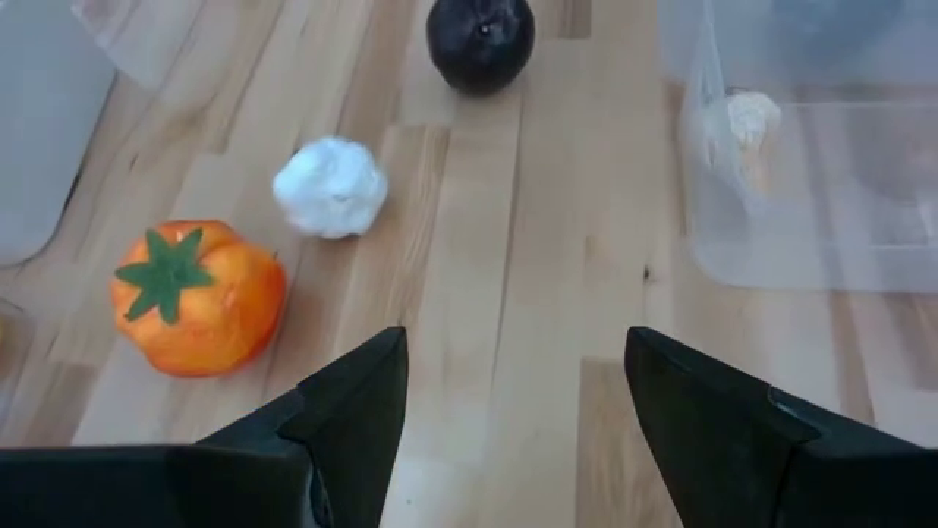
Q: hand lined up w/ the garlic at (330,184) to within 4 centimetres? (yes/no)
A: No.
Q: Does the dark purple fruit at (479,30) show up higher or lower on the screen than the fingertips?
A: Higher.
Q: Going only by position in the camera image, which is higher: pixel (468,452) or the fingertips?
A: The fingertips.
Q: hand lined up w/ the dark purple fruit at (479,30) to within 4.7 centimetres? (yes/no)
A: No.
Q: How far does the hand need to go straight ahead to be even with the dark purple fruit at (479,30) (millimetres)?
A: 211
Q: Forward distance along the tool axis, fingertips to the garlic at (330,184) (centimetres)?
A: 15.2
